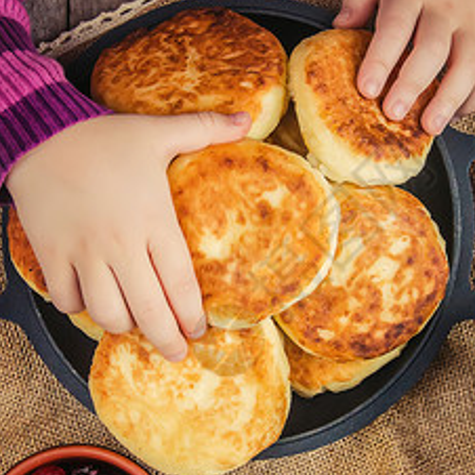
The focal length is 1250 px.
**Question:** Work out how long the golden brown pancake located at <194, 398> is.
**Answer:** ~3 inches

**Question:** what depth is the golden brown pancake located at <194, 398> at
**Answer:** ~21 inches

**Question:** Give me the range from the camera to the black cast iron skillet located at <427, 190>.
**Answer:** ~24 inches

